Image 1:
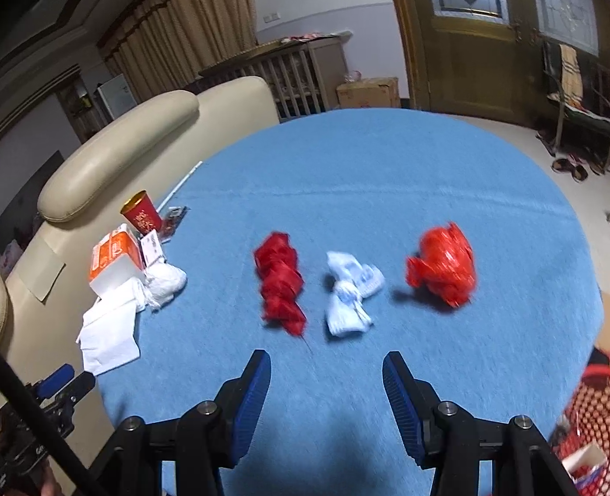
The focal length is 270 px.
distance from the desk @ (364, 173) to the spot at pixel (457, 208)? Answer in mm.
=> 162mm
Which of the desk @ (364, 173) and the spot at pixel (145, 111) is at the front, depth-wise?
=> The desk @ (364, 173)
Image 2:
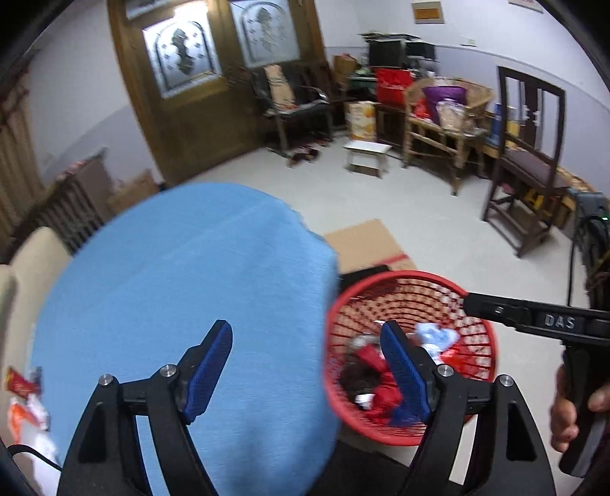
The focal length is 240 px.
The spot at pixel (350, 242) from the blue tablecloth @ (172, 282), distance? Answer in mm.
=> 400mm
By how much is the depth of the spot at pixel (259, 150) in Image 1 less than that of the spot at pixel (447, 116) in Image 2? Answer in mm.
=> 442mm
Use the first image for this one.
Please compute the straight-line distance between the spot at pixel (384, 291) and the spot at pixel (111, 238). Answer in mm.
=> 444mm
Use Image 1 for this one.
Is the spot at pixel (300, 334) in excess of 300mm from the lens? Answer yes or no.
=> No
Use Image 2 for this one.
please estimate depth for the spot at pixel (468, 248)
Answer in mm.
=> 1003mm
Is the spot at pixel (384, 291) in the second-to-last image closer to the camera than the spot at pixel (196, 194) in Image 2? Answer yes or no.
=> Yes
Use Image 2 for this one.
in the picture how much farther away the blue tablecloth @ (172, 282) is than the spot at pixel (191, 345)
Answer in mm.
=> 79mm
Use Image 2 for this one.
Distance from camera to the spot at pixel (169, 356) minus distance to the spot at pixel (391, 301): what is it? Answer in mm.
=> -115mm
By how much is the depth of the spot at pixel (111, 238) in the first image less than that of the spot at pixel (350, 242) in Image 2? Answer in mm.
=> 167mm
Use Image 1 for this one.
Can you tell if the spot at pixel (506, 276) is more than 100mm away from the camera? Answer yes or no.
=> Yes
